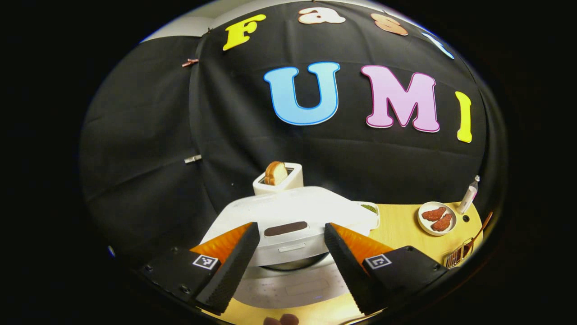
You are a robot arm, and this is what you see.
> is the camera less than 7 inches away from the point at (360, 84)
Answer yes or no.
no
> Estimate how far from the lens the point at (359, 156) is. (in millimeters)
~520 millimeters
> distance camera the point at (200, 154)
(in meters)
~0.737 meters
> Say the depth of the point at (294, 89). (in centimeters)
~50.7 centimeters
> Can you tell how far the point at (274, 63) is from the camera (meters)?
~0.477 meters
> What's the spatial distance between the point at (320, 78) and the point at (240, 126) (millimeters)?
~436 millimeters
